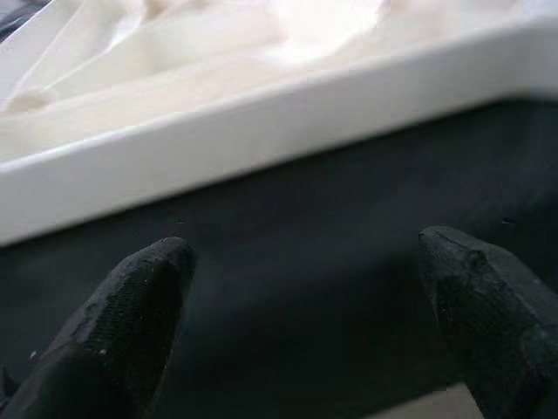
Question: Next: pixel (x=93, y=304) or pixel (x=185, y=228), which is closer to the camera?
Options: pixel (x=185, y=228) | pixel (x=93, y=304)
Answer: pixel (x=93, y=304)

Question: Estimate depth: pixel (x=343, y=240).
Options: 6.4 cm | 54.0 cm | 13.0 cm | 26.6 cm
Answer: 13.0 cm

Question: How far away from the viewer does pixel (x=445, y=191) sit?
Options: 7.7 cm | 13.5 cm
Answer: 13.5 cm

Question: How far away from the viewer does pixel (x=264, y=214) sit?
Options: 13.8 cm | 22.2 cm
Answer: 13.8 cm

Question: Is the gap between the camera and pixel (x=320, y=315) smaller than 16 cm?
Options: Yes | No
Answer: Yes

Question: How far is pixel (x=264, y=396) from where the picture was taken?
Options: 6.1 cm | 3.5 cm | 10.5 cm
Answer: 10.5 cm

